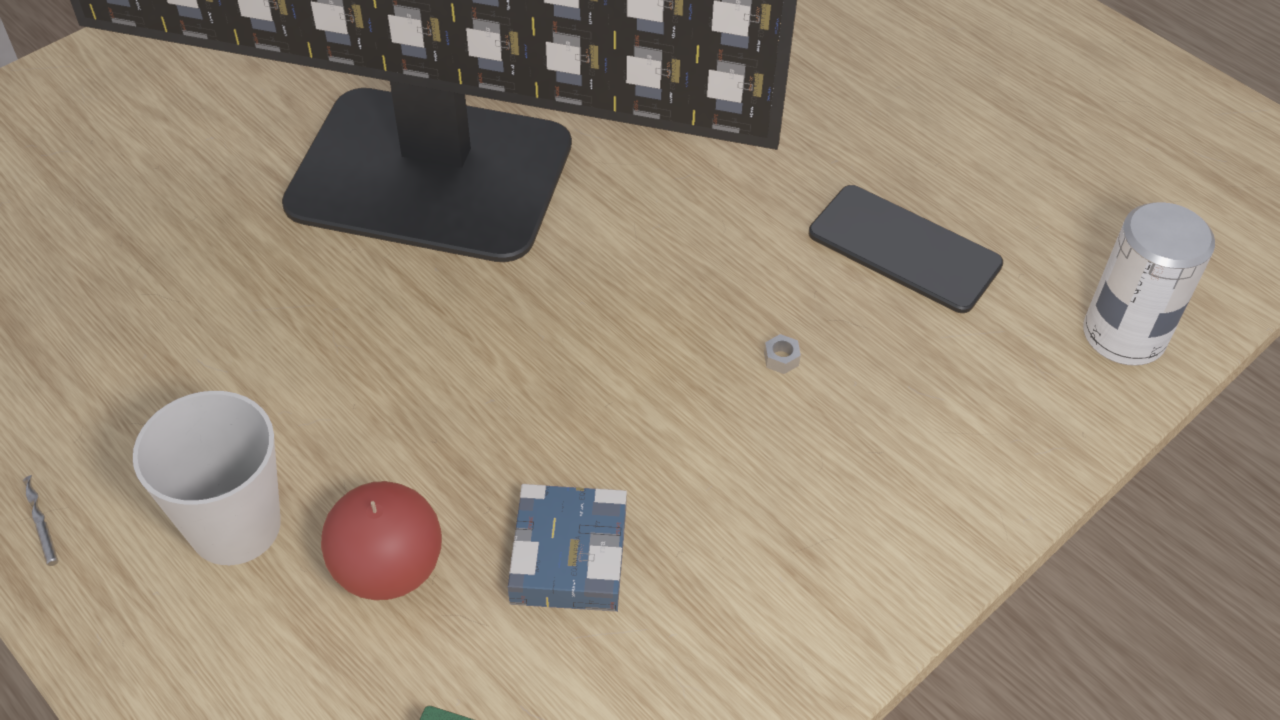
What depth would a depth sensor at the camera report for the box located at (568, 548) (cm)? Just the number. 97.9
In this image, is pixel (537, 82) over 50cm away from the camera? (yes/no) yes
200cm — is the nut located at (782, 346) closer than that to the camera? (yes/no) yes
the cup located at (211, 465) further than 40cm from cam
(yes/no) yes
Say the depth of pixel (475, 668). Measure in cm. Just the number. 95.1
